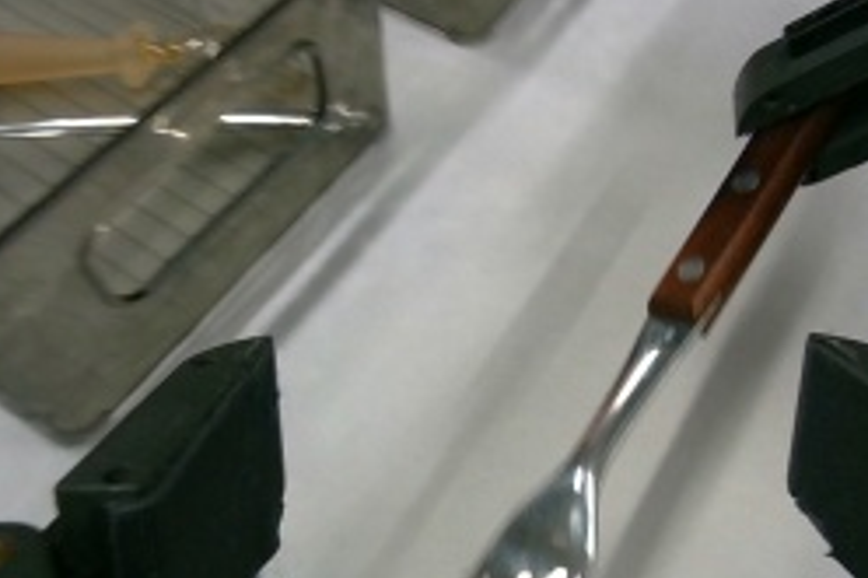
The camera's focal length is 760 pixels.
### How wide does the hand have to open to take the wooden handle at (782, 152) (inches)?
0.5 in

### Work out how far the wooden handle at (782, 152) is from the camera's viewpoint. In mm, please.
173 mm

